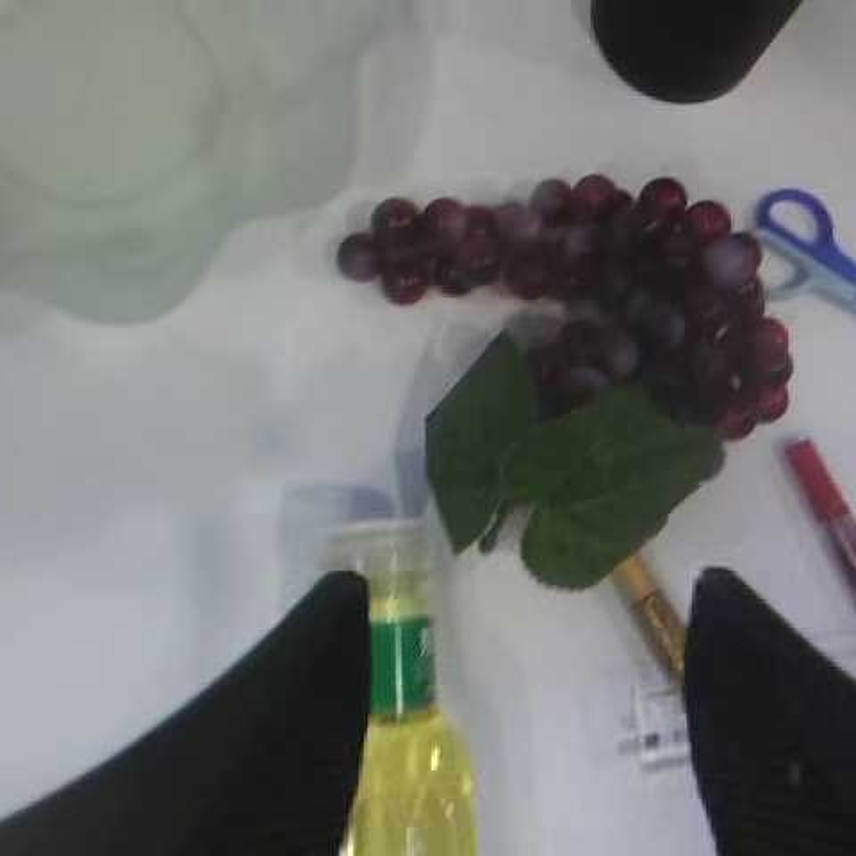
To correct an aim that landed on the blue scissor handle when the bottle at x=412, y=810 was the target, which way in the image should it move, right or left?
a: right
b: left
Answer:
b: left
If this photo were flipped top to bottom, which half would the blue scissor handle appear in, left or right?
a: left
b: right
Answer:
b: right
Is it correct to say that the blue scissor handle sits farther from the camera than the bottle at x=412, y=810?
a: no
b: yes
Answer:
b: yes
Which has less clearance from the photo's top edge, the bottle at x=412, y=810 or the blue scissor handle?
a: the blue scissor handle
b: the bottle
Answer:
a: the blue scissor handle
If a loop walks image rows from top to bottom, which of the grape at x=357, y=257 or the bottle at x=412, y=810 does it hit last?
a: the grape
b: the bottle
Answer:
b: the bottle
